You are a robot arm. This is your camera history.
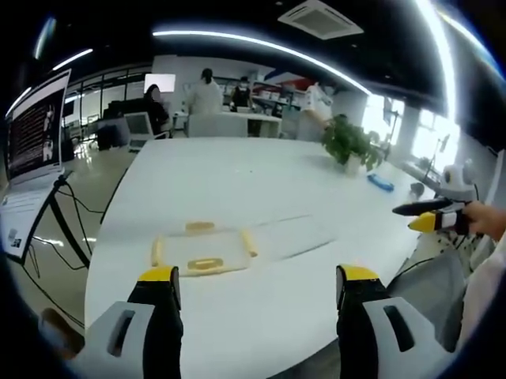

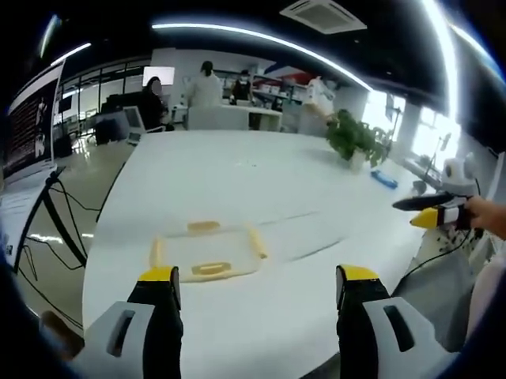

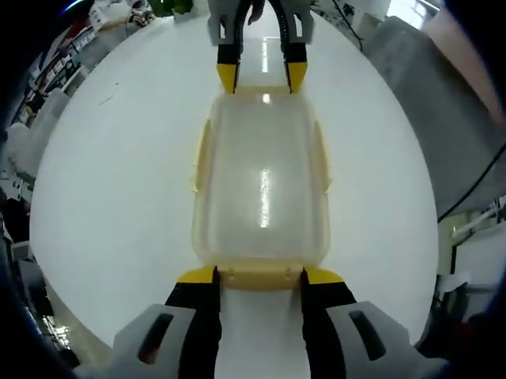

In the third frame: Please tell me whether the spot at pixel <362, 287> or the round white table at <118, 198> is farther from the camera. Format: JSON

{"result": "round white table at <118, 198>"}

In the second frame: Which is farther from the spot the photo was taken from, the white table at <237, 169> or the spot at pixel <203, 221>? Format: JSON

{"result": "white table at <237, 169>"}

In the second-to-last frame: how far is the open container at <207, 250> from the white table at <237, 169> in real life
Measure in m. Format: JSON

{"result_m": 0.345}

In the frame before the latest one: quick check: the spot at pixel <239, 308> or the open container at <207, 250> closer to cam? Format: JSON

{"result": "spot at pixel <239, 308>"}

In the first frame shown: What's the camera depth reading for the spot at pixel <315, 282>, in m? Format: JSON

{"result_m": 0.268}

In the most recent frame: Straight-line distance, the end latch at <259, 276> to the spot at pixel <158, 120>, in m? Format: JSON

{"result_m": 0.209}

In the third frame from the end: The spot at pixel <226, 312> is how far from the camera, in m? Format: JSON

{"result_m": 0.201}

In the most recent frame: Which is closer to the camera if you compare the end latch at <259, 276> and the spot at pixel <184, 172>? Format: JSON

{"result": "end latch at <259, 276>"}

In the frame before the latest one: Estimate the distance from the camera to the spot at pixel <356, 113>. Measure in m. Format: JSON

{"result_m": 4.591}

